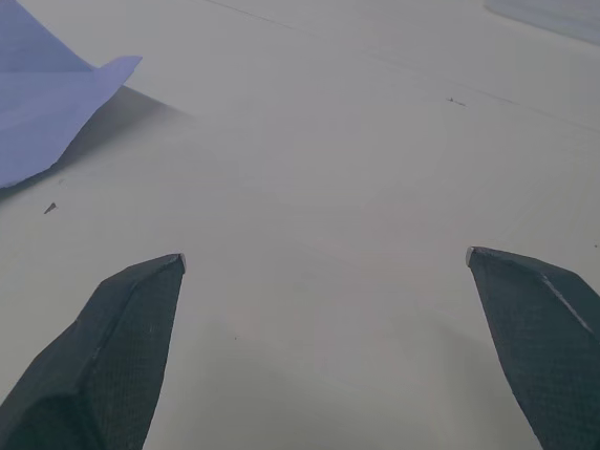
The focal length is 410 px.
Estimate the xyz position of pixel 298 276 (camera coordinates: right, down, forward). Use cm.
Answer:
(-0.1, 1.7, 13.8)

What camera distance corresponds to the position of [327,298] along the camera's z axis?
0.434 feet

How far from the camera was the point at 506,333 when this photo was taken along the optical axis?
0.09 metres

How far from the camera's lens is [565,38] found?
0.925ft

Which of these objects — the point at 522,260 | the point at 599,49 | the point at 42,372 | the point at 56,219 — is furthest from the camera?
the point at 599,49

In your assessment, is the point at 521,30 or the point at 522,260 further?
the point at 521,30

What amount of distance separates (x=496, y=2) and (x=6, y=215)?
33.6 centimetres

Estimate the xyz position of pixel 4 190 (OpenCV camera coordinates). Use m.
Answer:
(-0.120, -0.014, 0.163)

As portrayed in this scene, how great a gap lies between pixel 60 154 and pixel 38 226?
35mm

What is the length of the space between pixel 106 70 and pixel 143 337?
17.0 cm

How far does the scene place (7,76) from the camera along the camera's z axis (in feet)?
0.68

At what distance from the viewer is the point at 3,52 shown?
211mm

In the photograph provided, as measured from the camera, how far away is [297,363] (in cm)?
11.5

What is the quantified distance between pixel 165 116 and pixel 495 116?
170 millimetres

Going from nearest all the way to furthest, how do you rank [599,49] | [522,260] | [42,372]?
[42,372]
[522,260]
[599,49]

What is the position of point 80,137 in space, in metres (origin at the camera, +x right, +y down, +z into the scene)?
(-0.101, -0.040, 0.185)

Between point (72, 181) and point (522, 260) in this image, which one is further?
point (72, 181)

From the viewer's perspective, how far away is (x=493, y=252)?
0.310 ft

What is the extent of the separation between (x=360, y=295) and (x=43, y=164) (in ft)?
0.46

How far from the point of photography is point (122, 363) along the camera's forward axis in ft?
0.22

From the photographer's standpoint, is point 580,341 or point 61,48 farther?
point 61,48

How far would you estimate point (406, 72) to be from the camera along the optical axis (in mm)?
241
